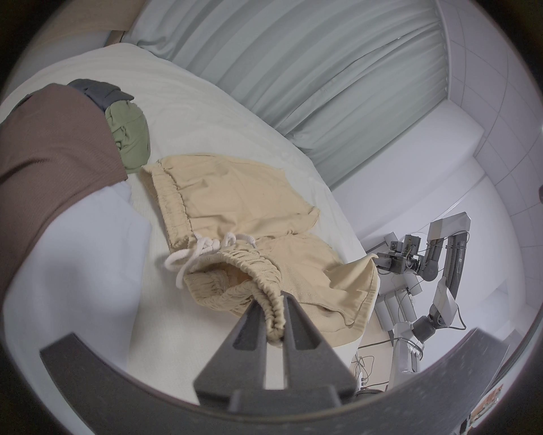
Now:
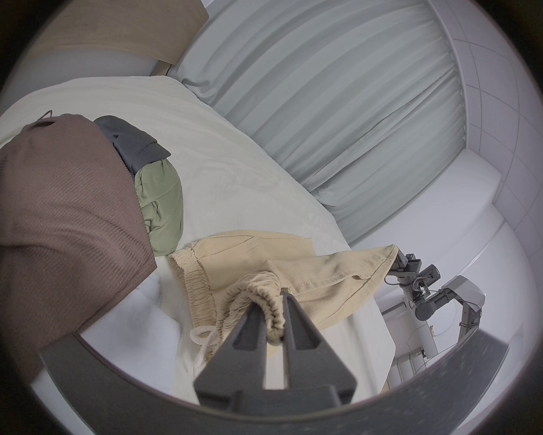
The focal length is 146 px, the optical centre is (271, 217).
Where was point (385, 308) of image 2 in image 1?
[368, 247]
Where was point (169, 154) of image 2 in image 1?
[132, 97]
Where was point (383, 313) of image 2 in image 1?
[366, 251]
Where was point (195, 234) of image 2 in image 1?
[161, 155]
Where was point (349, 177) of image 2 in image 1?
[324, 119]
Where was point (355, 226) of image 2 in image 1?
[333, 170]
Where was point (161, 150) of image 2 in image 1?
[125, 94]
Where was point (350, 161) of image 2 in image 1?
[323, 101]
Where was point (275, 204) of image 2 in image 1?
[243, 139]
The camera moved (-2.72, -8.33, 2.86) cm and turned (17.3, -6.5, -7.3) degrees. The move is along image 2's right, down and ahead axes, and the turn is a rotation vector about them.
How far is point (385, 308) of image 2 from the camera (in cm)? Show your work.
Match in image 1: (368, 247)
Lens distortion: too large to triangulate
Depth ≈ 169.7 cm
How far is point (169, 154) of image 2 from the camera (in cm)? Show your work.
Match in image 1: (132, 97)
Lens distortion: too large to triangulate
Depth ≈ 22.2 cm
